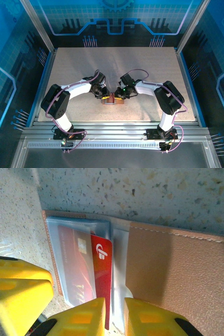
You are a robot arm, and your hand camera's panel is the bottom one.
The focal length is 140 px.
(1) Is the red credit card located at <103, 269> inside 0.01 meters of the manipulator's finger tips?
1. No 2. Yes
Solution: 1.
